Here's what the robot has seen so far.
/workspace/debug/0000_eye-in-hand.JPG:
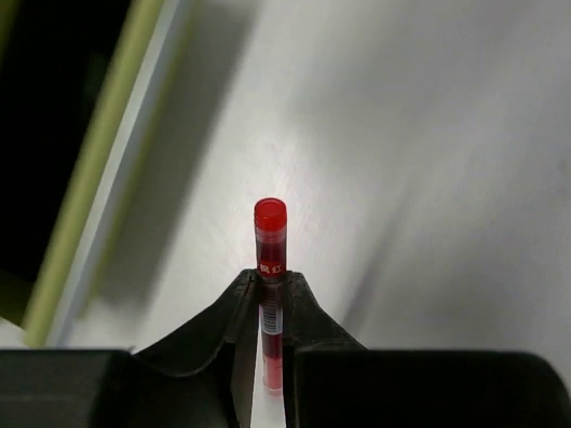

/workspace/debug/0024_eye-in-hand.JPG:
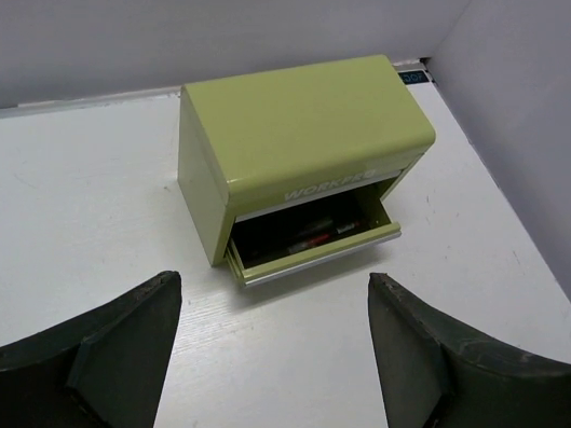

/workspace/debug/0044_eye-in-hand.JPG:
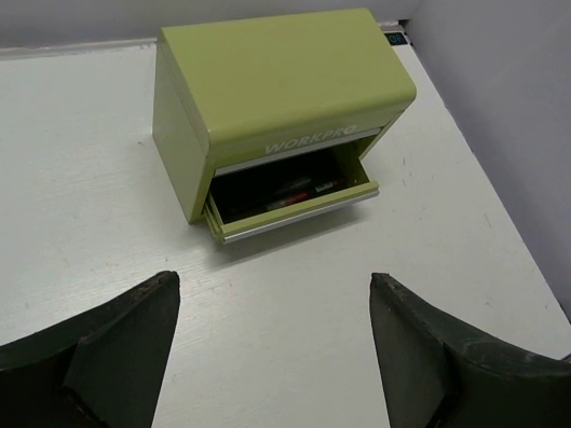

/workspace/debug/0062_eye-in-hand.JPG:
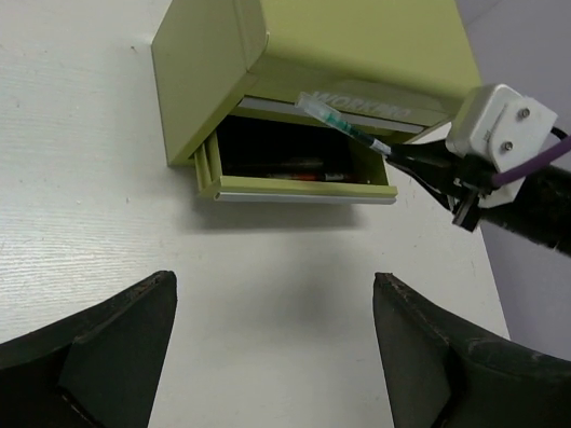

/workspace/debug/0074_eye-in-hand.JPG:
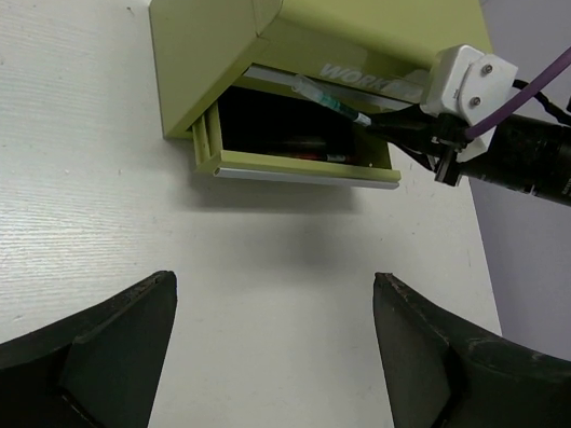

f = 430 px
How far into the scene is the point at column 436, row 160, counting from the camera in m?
0.343 m
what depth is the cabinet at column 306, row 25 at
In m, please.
0.289 m
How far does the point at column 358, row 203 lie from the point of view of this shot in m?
0.570 m
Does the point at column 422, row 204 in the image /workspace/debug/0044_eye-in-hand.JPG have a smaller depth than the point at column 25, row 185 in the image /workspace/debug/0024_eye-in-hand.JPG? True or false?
false
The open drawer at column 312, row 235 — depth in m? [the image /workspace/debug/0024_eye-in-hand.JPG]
0.619 m
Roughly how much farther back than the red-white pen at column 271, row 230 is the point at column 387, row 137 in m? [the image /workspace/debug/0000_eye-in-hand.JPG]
0.151 m
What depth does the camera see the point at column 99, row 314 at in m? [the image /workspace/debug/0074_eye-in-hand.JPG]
0.100 m
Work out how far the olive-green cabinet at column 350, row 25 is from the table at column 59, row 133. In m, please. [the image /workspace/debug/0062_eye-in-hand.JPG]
0.281 m
